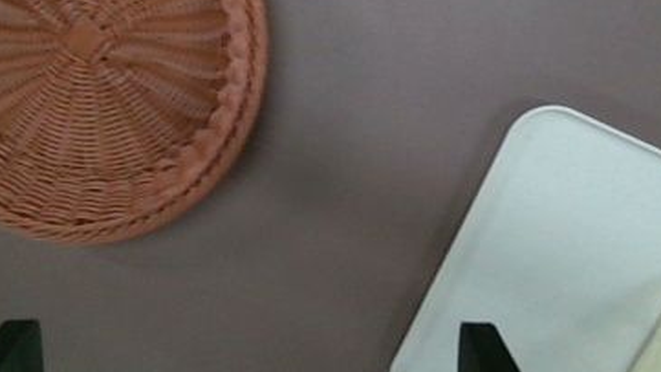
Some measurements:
* **the tray seen at x=579, y=242 left or right of hand:** right
* **basket pixel:** x=74, y=30
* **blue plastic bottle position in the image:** blue plastic bottle not visible
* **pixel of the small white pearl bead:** no small white pearl bead in view
